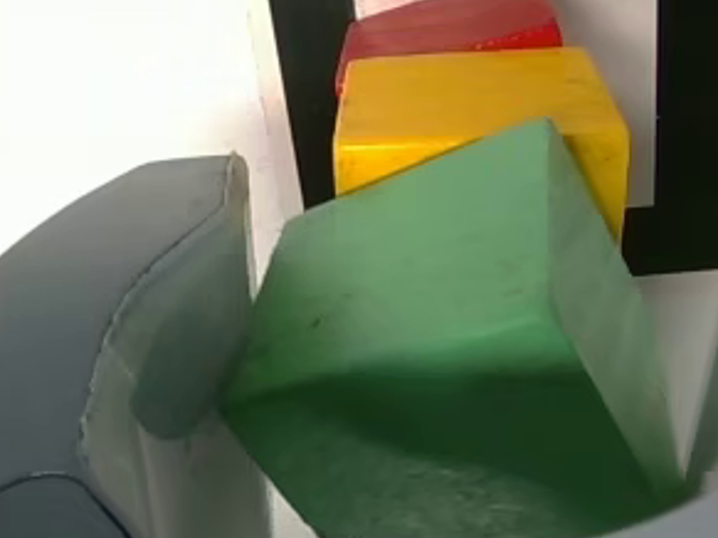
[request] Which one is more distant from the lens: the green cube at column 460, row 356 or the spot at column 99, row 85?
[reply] spot at column 99, row 85
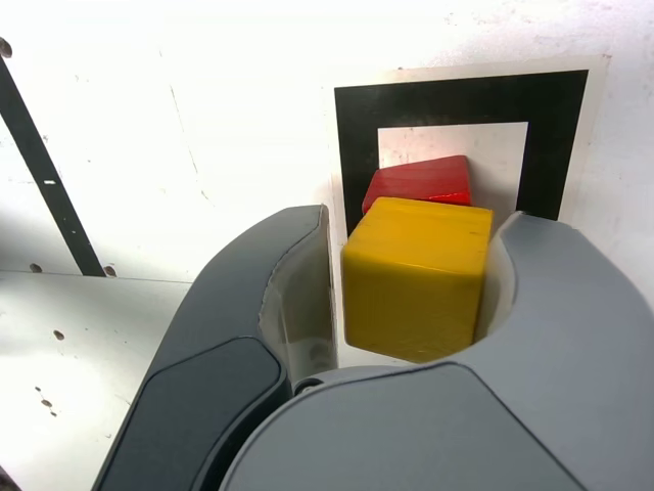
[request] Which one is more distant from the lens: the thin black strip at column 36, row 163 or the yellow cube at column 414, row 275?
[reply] thin black strip
